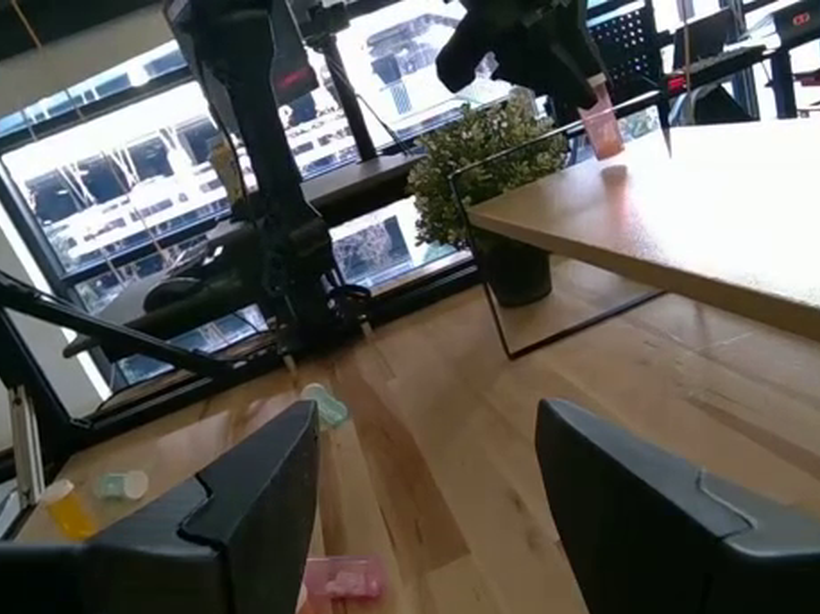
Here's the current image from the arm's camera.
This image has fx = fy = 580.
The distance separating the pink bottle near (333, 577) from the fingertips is 28.3 centimeters.
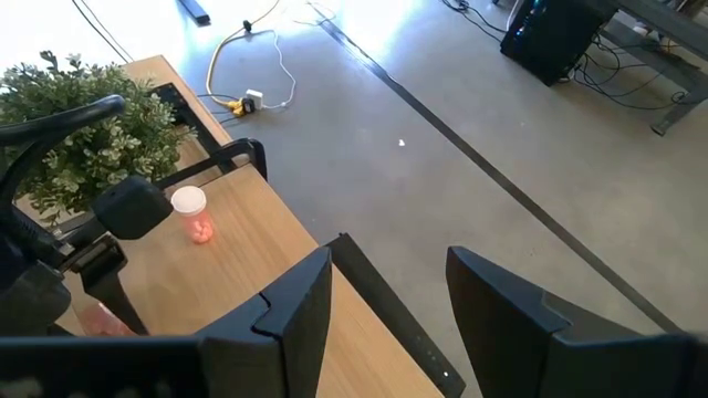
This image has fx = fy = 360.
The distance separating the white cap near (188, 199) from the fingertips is 24.1 centimeters.
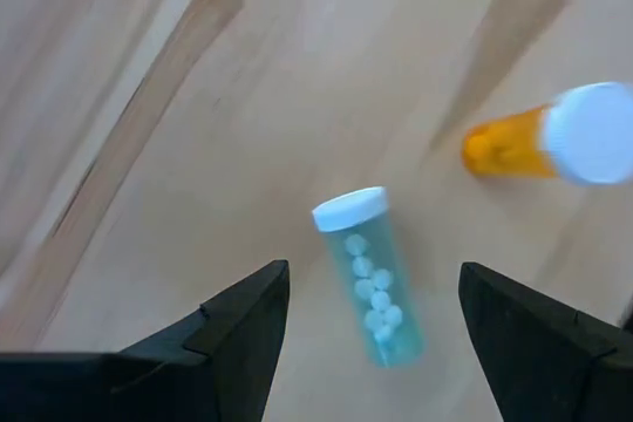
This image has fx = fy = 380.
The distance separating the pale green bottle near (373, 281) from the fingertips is 3.5 centimeters.
